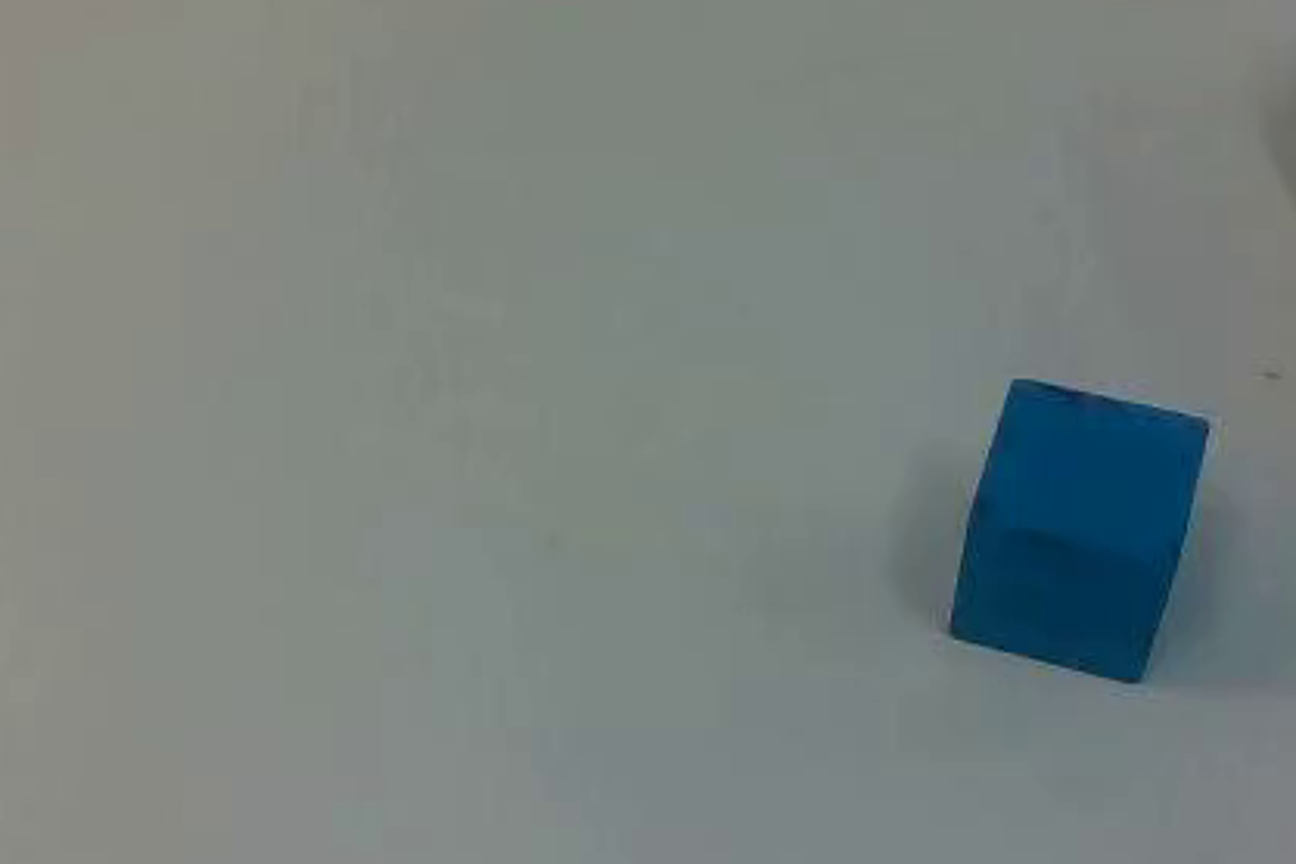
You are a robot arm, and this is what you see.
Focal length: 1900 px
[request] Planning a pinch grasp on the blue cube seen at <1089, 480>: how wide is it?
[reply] 4.7 cm.
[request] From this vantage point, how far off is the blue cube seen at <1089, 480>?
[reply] 45.2 cm.
